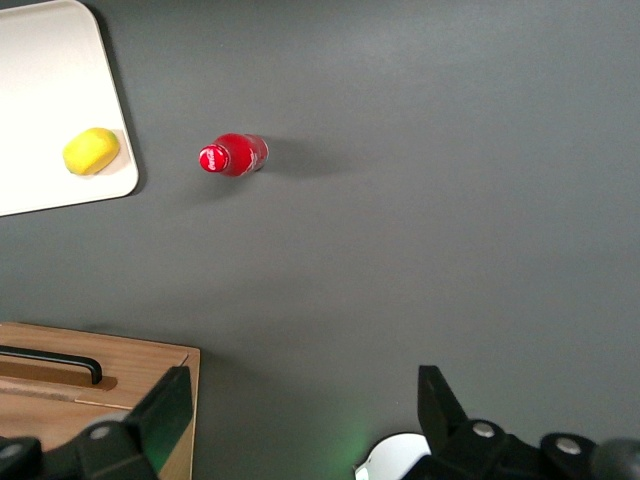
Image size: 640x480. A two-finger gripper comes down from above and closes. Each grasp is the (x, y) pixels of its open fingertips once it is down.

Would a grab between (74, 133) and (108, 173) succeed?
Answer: Yes

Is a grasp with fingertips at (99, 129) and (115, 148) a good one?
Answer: No

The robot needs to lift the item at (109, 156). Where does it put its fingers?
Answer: [[77, 132], [110, 170]]

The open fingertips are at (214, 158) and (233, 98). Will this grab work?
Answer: No

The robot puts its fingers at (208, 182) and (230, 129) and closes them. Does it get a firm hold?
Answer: Yes

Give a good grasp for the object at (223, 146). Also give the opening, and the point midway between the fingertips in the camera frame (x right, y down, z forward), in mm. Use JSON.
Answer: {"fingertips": [[204, 134], [242, 177]], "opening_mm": 60, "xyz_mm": [-111, -92, 422]}

